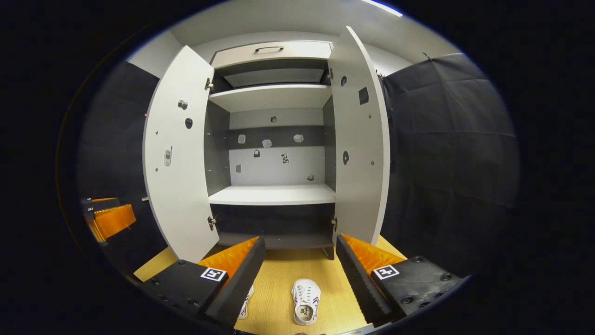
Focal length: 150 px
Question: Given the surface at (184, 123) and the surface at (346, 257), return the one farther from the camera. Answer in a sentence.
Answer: Ranking the surface at (184, 123) and the surface at (346, 257) by depth, the farther comes out as the surface at (184, 123).

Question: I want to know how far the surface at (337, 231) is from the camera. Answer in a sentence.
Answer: Relative to the camera, the surface at (337, 231) sits at a depth of 449 mm.

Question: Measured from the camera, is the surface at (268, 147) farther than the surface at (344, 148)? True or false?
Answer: True.

